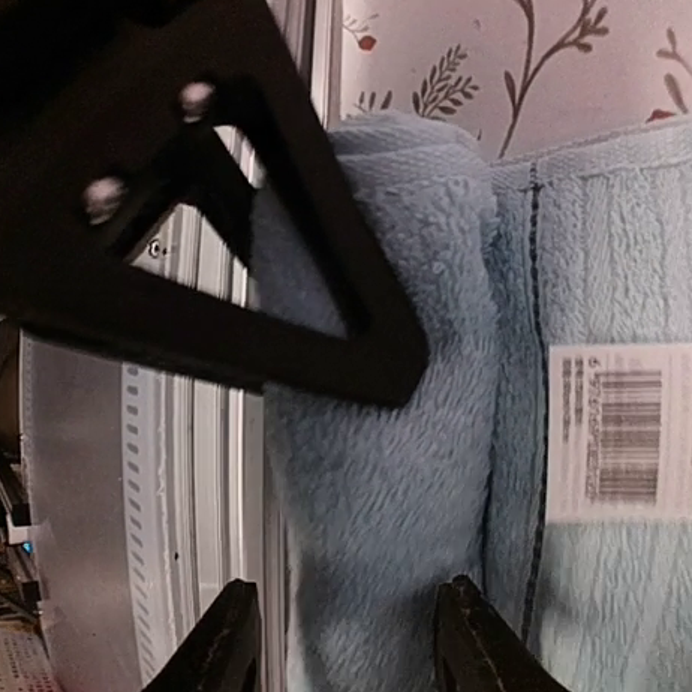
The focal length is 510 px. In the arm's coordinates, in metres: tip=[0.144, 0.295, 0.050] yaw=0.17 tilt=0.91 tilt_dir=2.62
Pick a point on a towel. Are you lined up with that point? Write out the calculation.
Towel: at (379, 486)
Going straight down, the gripper lands at: (354, 597)
Offset right in the image ~ 0.004 m
Offset up in the image ~ 0.024 m
Image right, in the arm's axes = (cos(yaw), sin(yaw)) = (cos(0.17), sin(0.17)) = (0.986, 0.169)
Image up, in the arm's axes = (-sin(yaw), cos(yaw)) = (-0.169, 0.986)
Move = offset right * image right + offset up * image up = 0.004 * (0.986, 0.169) + 0.024 * (-0.169, 0.986) = (0.000, 0.024) m
Goal = tip + move = (0.144, 0.295) + (0.000, 0.024) = (0.144, 0.319) m
Length of the move = sqrt(0.000**2 + 0.024**2) = 0.024 m
Lined up (within 0.02 m)? 0.024 >= 0.02, so no
